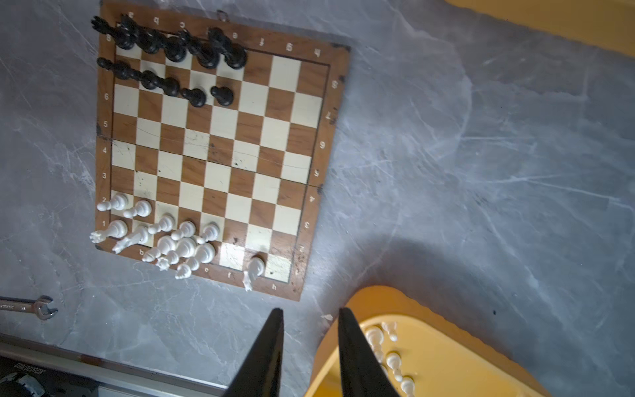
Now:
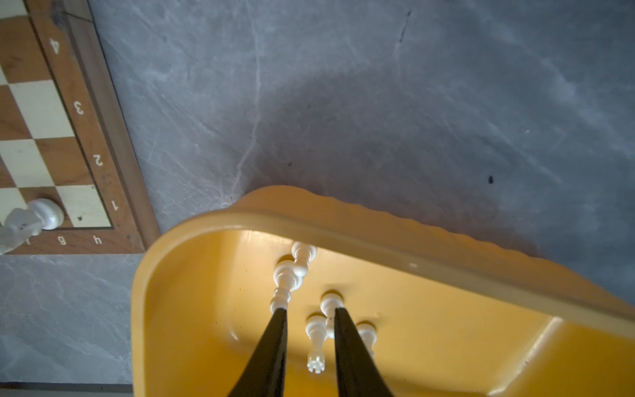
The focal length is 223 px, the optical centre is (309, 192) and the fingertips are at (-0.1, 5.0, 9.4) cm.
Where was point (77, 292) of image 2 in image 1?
[223, 309]
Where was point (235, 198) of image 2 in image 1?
[357, 283]
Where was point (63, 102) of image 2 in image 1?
[300, 219]
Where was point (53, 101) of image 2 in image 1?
[295, 216]
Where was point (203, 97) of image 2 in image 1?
[362, 231]
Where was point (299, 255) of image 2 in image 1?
[385, 327]
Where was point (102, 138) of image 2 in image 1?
[309, 241]
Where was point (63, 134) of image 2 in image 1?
[290, 232]
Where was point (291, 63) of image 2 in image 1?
[412, 231]
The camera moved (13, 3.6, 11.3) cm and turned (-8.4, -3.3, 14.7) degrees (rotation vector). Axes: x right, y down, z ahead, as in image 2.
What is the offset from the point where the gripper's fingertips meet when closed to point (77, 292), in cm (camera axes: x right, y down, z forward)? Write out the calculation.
Match in image 1: (223, 309)
Lens distortion: small
Corrected for the turn = (223, 309) rotated by (8.4, 3.3, -14.7) degrees = (268, 283)
Shift in x = 268 - 77 = 191 px
Pixels from centre = 268 - 309 = -41 px
Depth = (focal length * move right - pixels from centre * move ahead) / shift = (223 * 13 - (-41) * 11.3) / 191 = (2899 - (-463.3)) / 191 = 3362.3 / 191 = 17.6 cm
Right of the camera ≈ -18.4 cm
Down from the camera ≈ 7.5 cm
Offset = (right, down, depth) - fingertips = (-18.4, 7.5, 17.6) - (-0.1, 5.0, 9.4) = (-18.3, 2.5, 8.2) cm
Is that point where the fingertips would close? no
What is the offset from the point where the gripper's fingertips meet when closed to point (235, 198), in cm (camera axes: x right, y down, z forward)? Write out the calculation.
Match in image 1: (357, 283)
Lens distortion: small
Corrected for the turn = (357, 283) rotated by (8.4, 3.3, -14.7) degrees = (385, 232)
Shift in x = 385 - 235 = 150 px
Pixels from centre = 385 - 309 = 76 px
Depth = (focal length * move right - pixels from centre * move ahead) / shift = (223 * 13 - 76 * 11.3) / 150 = (2899 - 858.8) / 150 = 2040.2 / 150 = 13.6 cm
Right of the camera = (x - centre x) * depth / focal length = (235 - 309) * 13.6 / 223 = -4.5 cm
Down from the camera = (y - centre y) * depth / focal length = (198 - 192) * 13.6 / 223 = 0.4 cm
Offset = (right, down, depth) - fingertips = (-4.5, 0.4, 13.6) - (-0.1, 5.0, 9.4) = (-4.4, -4.6, 4.2) cm
Is that point where the fingertips would close? no
